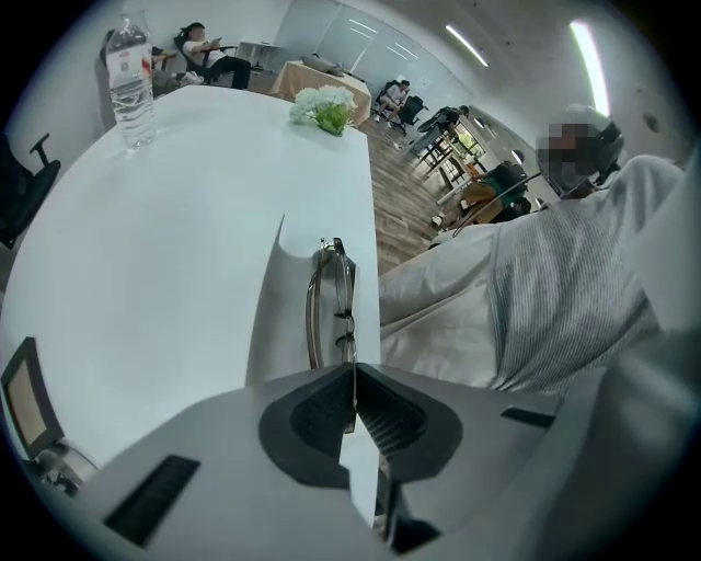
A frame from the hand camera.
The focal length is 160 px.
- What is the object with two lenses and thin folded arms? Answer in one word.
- Glasses
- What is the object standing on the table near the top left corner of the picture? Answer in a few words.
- A clear plastic bottle
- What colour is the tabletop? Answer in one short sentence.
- The tabletop is white.
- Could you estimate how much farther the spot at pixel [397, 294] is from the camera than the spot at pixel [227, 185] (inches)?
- about 12.3 inches
